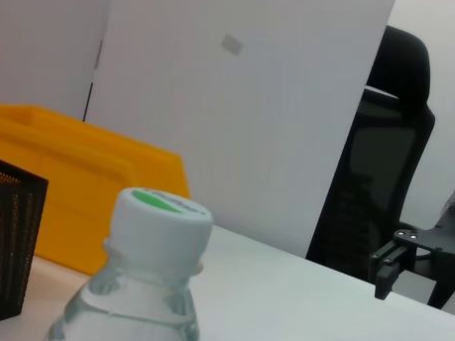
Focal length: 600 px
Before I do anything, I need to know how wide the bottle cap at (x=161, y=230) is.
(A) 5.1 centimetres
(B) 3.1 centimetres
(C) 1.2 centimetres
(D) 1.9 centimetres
(B)
